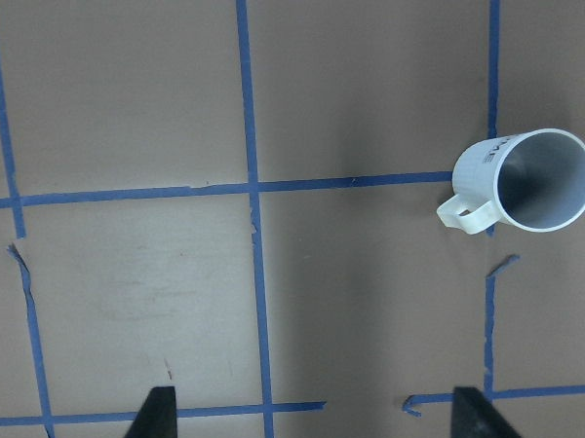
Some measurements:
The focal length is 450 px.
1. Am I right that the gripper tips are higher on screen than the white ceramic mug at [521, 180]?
No.
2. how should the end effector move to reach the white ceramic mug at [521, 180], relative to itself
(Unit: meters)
0.230 metres to the right; 0.079 metres up; 0.303 metres forward.
